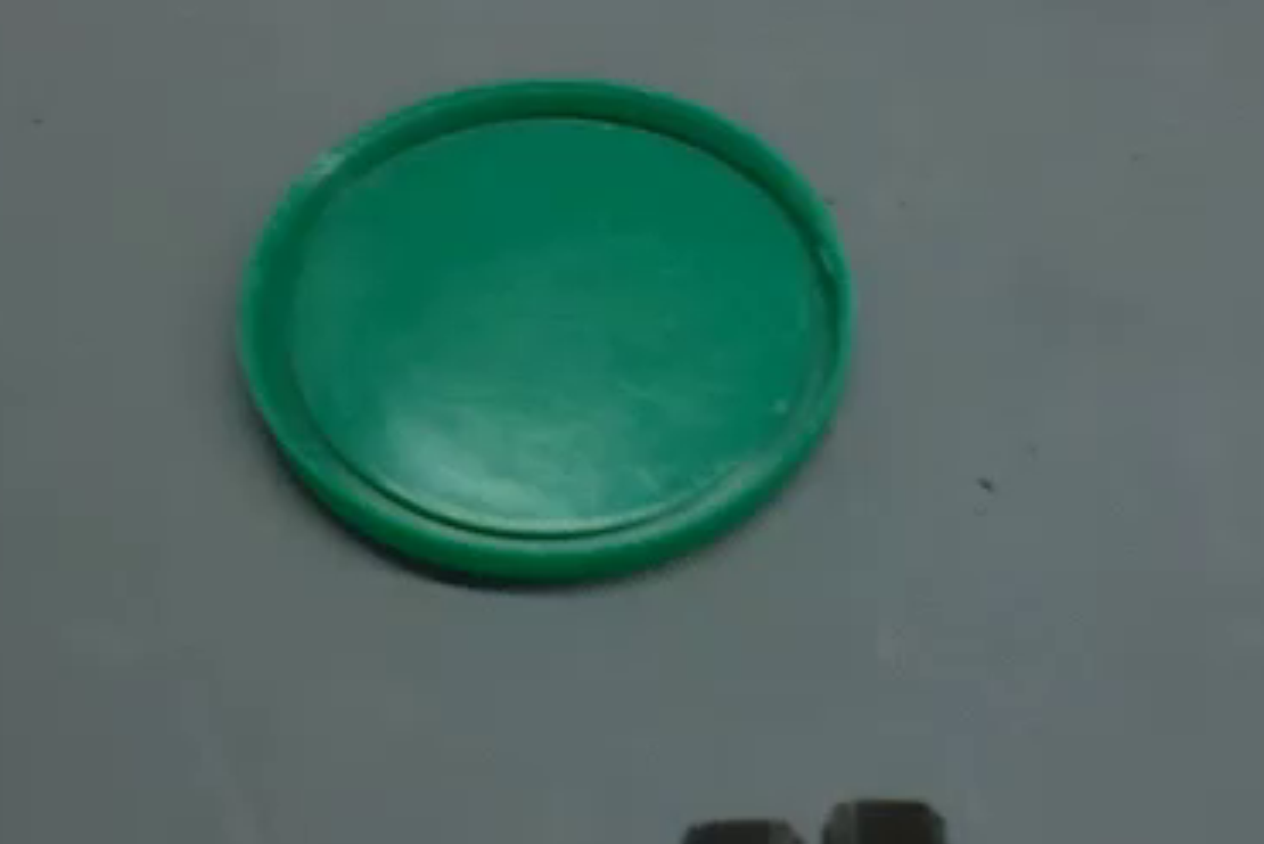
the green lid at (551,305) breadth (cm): 8.7
